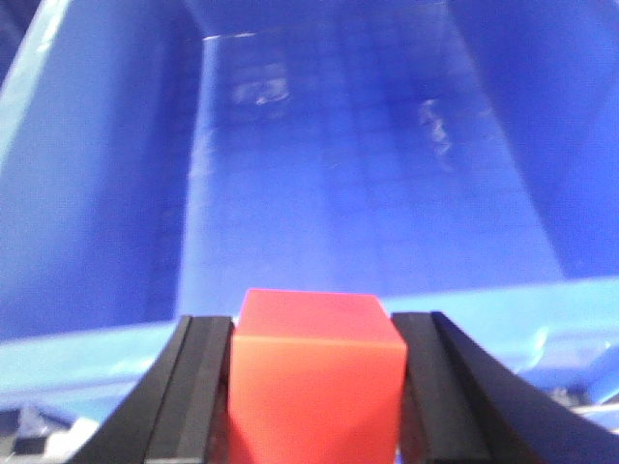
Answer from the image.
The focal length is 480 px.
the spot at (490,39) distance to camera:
44.2 cm.
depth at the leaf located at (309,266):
Can't see any leaf.
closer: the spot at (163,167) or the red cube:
The red cube.
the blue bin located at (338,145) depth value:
44.8 cm.
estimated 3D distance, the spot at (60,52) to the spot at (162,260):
17.0 cm.
